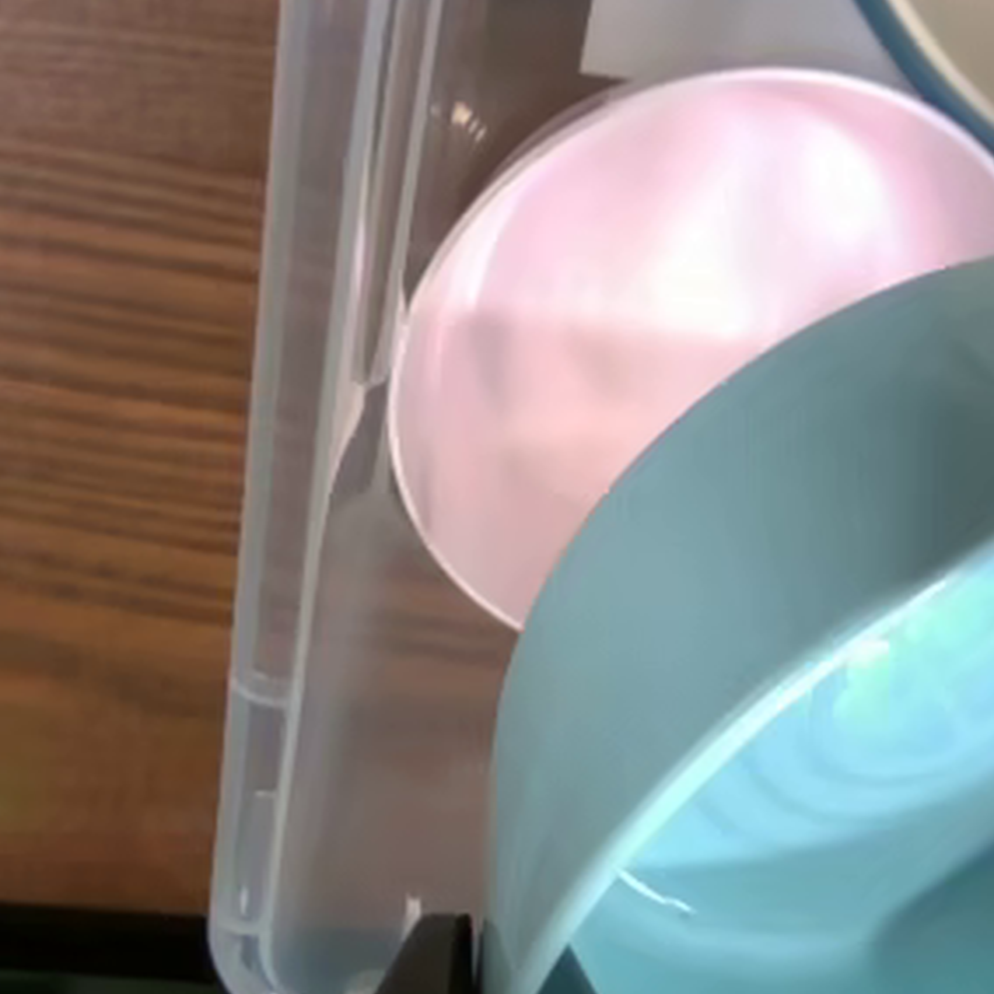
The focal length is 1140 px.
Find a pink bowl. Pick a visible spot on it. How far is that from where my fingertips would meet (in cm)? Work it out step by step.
Where the fingertips would meet: at (487, 967), depth ≈ 9.5 cm
Pink bowl: at (750, 194), depth ≈ 22.5 cm
Ahead = object depth − fingertip depth = 22.5 − 9.5 = 13.0 cm
Right of the fingertips ≈ 5.1 cm
Down from the fingertips ≈ -10.7 cm
Total distance = √(ahead² + right² + down²) = √(13.0² + 5.1² + (-10.7)²) = 17.6 cm
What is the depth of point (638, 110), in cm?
21.5
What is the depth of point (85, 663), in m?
0.301
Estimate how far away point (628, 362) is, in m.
0.241
